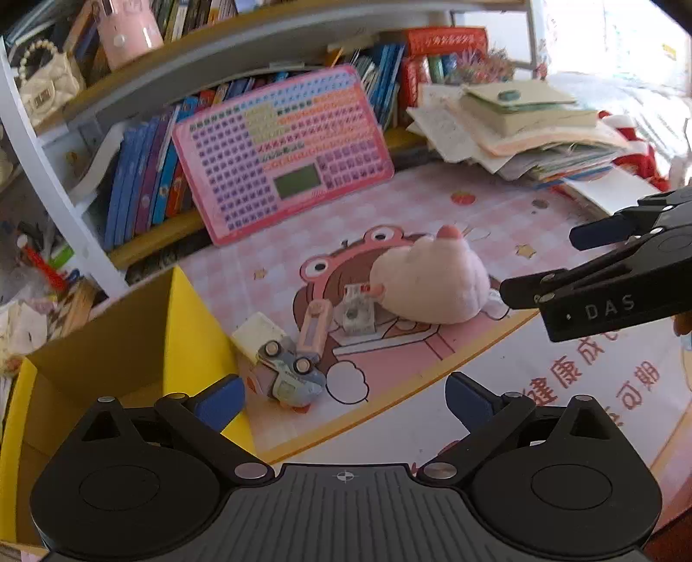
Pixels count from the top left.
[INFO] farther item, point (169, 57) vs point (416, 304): Point (169, 57).
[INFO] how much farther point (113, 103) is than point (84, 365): 209 mm.
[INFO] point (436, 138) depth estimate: 443 mm.
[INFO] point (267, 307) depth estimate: 363 mm.
